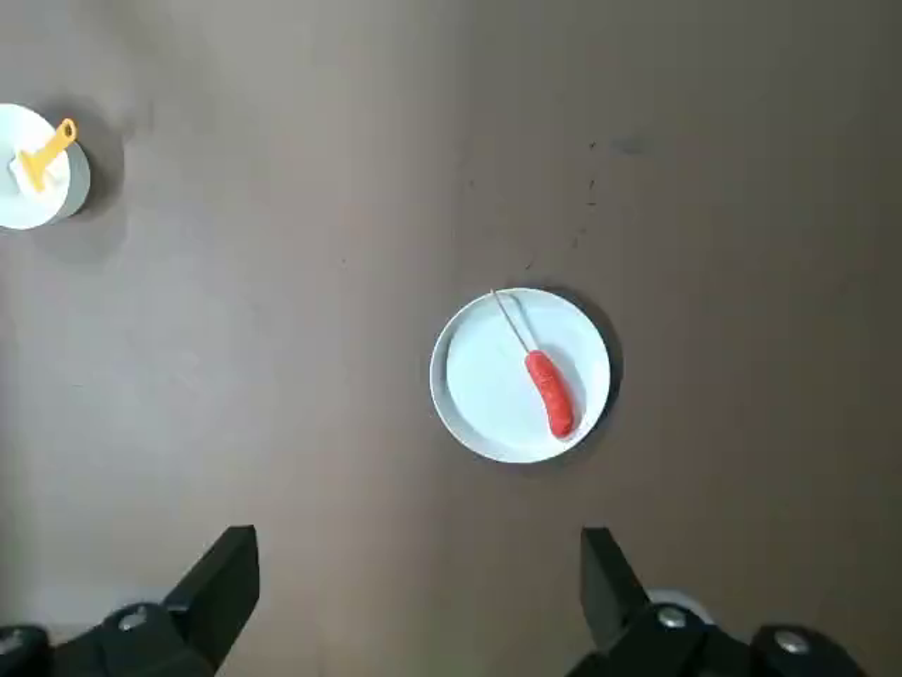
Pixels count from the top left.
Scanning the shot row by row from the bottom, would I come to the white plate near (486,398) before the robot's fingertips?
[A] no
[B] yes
A
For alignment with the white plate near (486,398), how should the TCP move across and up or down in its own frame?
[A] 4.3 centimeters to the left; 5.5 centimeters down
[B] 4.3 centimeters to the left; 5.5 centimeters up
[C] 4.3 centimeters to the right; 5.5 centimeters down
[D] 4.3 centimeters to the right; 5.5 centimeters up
C
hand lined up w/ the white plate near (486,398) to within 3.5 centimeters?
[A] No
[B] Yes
A
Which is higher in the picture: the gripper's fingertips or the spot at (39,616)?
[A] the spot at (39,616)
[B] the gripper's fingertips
B
